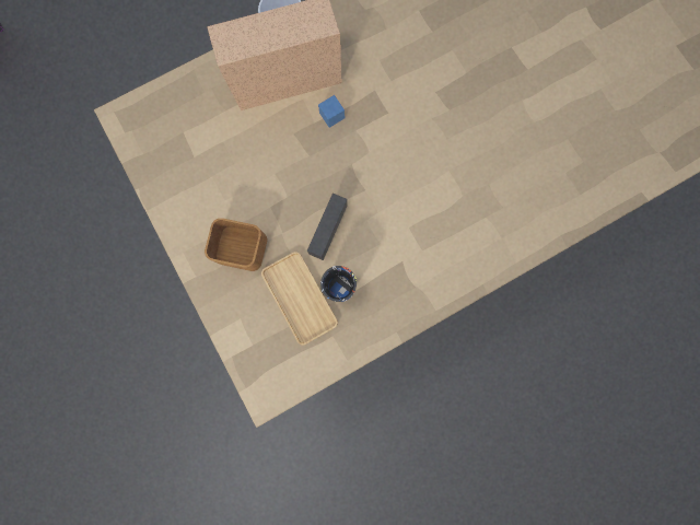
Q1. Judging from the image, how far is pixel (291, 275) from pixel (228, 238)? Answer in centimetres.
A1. 14.3 centimetres

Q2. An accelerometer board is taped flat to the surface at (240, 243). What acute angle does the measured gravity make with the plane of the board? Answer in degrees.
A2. 90°

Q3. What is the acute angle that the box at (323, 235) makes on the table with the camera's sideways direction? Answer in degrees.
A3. 67°

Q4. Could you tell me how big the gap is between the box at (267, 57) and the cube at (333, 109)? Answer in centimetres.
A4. 4.0 centimetres

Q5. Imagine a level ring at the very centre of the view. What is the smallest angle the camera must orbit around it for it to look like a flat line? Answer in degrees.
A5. 82°

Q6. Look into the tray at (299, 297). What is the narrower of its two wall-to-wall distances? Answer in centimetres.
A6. 7.7 centimetres

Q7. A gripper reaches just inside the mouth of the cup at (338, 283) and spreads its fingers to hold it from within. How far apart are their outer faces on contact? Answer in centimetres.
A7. 5.5 centimetres

